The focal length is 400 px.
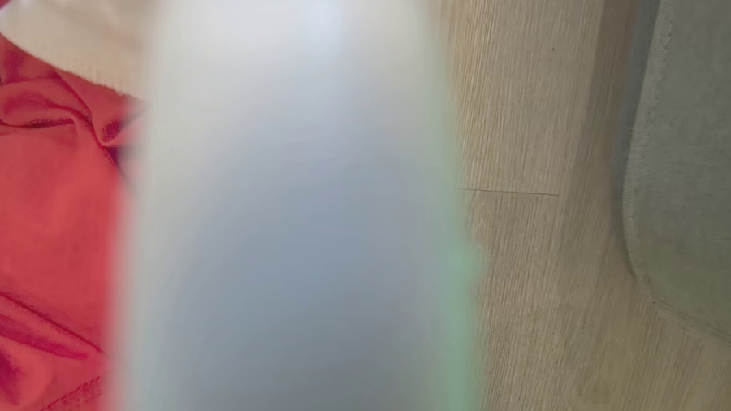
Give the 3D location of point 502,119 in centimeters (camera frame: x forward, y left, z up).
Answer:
(38.1, -11.9, 7.5)

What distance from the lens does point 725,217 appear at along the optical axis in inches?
7.61

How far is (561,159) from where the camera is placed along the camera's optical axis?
380mm

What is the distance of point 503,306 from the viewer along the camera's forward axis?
387mm

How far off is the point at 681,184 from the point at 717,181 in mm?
20

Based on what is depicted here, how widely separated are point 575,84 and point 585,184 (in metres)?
0.086

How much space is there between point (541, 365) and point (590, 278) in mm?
93

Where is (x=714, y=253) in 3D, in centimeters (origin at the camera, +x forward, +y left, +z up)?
(19.8, -15.6, -2.2)

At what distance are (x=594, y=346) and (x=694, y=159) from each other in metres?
0.240

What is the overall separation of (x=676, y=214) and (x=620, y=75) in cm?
20.0

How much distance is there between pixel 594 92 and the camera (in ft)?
1.236

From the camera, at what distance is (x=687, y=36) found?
0.777 feet

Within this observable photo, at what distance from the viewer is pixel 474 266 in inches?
15.05

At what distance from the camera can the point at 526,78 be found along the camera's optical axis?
37.9 cm

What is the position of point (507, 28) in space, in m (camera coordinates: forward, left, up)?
(0.379, -0.121, 0.153)

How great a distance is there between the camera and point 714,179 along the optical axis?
0.665ft

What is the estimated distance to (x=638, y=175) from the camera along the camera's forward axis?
25.7 centimetres

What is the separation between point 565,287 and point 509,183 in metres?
0.109
